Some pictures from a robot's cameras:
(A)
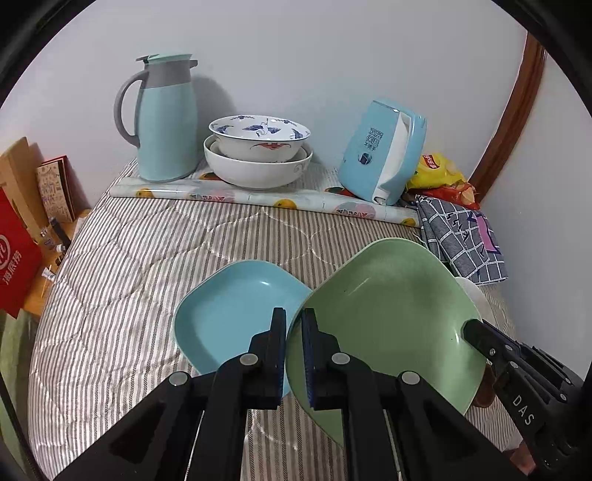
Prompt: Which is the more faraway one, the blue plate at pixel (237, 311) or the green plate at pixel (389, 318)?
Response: The blue plate, by depth.

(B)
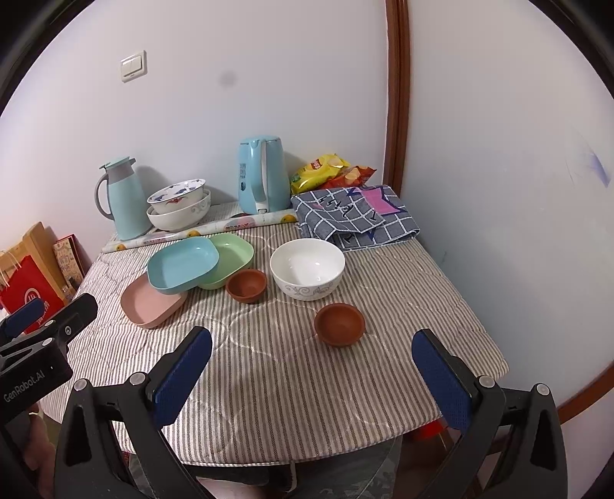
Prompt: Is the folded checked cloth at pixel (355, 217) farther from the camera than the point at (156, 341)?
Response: yes

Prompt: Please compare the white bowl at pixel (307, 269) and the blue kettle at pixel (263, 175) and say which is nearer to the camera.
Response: The white bowl, I think.

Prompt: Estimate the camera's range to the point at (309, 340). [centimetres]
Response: Around 33.1 centimeters.

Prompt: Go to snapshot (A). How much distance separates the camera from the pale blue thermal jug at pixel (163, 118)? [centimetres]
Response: It's about 27.4 centimeters away.

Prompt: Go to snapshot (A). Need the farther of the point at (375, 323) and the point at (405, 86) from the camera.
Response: Probably the point at (405, 86).

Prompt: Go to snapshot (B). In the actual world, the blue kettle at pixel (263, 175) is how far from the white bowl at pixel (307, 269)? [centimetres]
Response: My estimate is 26.7 centimeters.

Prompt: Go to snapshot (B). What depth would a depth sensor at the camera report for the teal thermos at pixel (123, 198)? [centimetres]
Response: Maybe 48.3 centimeters.

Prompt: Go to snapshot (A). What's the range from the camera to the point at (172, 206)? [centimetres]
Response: Its depth is about 33.0 centimeters.

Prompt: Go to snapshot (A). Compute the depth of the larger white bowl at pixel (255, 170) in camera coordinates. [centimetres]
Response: Estimated at 31.0 centimeters.

